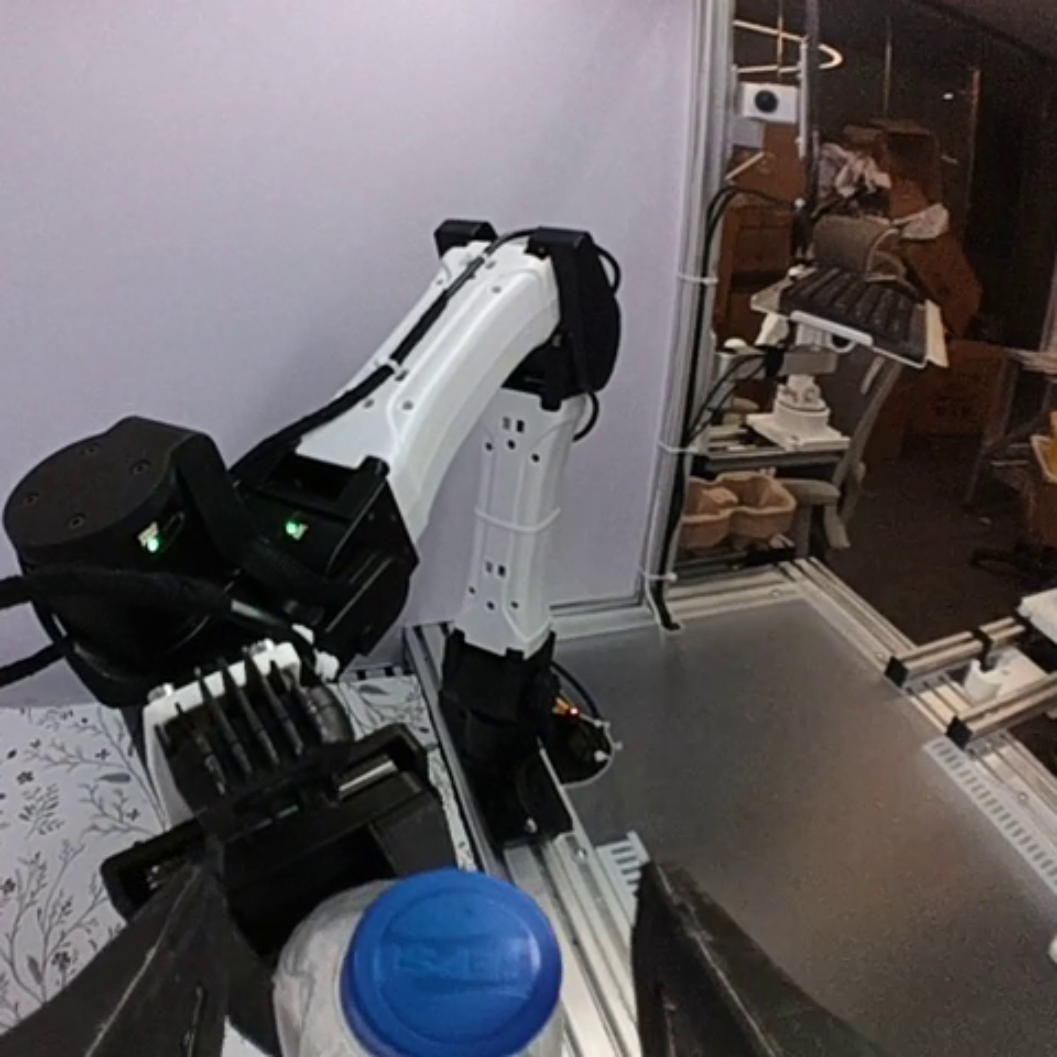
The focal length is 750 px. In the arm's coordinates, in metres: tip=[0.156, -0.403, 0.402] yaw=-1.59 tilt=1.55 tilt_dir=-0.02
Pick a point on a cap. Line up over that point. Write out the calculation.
Cap: pixel (450, 950)
Where the gripper would land: (429, 899)
Offset right in the picture ~ 0.003 m
Offset up in the picture ~ -0.007 m
Picture right, in the arm's axes = (cos(yaw), sin(yaw)) = (cos(-1.59), sin(-1.59)) = (-0.019, -1.000)
Picture up, in the arm's axes = (-sin(yaw), cos(yaw)) = (1.000, -0.019)
Move = offset right * picture right + offset up * picture up = 0.003 * (-0.019, -1.000) + (-0.007) * (1.000, -0.019) = (-0.007, -0.003) m
Target = tip + move = (0.156, -0.403) + (-0.007, -0.003) = (0.149, -0.406) m
Length of the move = sqrt((-0.007)**2 + (-0.003)**2) = 0.008 m
Lined up already (within 0.02 m)? 0.008 < 0.02, so yes
